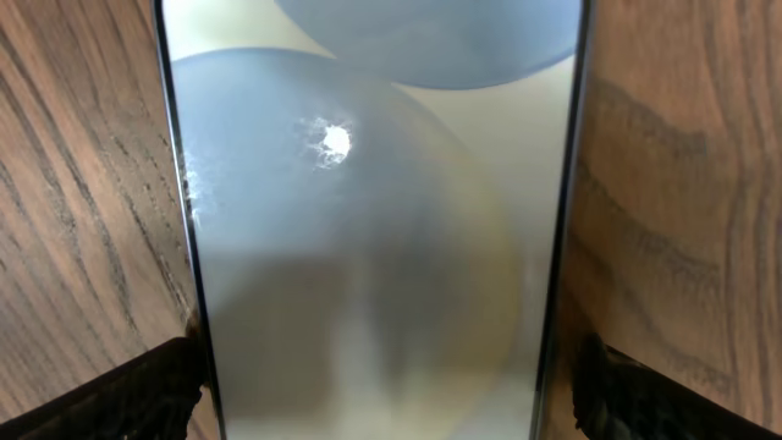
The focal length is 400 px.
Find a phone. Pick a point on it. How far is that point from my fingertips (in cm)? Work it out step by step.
Where the fingertips would meet: at (388, 361), depth ≈ 9.5 cm
Phone: at (373, 115), depth ≈ 7.7 cm
Ahead = object depth − fingertip depth = 7.7 − 9.5 = -1.8 cm
Right of the fingertips ≈ -0.3 cm
Down from the fingertips ≈ -5.4 cm
Total distance = √(ahead² + right² + down²) = √((-1.8)² + (-0.3)² + (-5.4)²) = 5.7 cm
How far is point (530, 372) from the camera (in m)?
0.10
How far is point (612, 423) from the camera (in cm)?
8.3
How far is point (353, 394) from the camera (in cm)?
9.5
